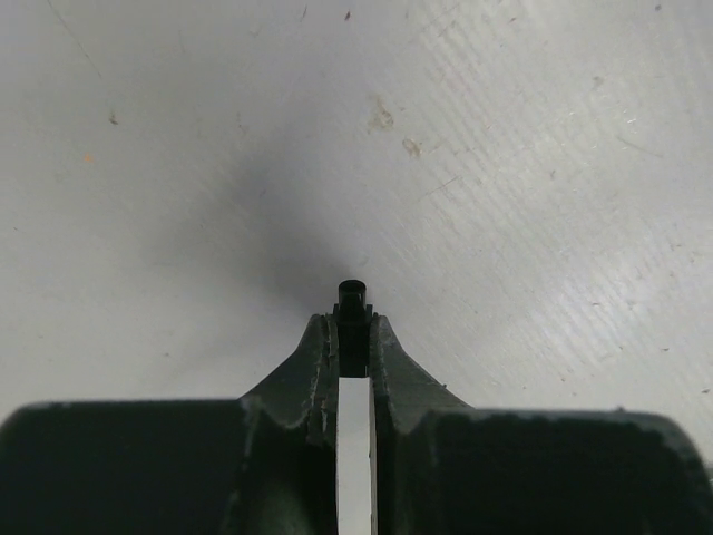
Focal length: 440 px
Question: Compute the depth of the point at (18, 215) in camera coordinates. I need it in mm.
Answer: Its depth is about 148 mm.

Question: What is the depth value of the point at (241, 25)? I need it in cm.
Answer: About 12.0 cm.

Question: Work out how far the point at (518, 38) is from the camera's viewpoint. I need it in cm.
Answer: Maybe 11.8 cm.

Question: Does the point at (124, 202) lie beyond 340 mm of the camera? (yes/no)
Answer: no

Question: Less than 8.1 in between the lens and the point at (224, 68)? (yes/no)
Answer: yes

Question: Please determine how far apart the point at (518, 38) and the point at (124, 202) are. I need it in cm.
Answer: Estimated: 13.1 cm.

